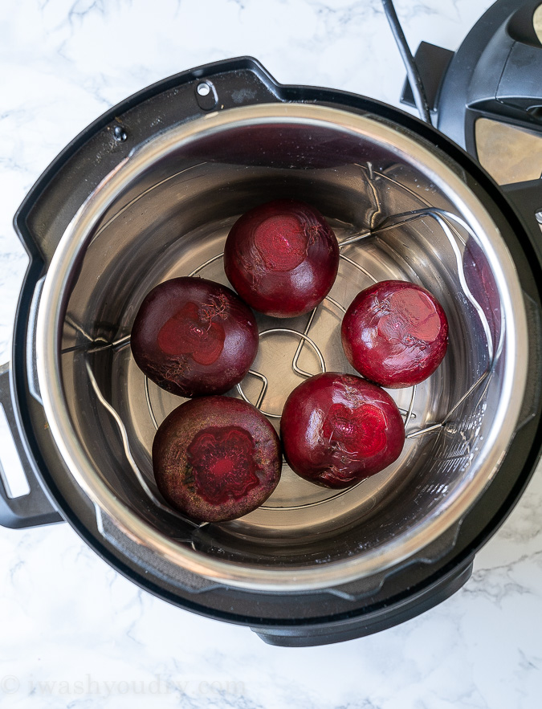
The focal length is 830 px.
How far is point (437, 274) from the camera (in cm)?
50.7
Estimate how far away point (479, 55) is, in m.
0.531
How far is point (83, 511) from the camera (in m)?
0.428
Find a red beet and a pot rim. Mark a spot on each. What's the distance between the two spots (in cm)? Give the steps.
Red beet: at (217, 458), depth ~ 45.4 cm
Pot rim: at (285, 573), depth ~ 40.0 cm
Difference in the image plane ~ 6.1 cm
Depth difference = 45.4 - 40.0 = 5.4 cm
Distance = sqrt(difference in the image plane**2 + depth difference**2) = sqrt(6.1**2 + 5.4**2) = 8.1 cm
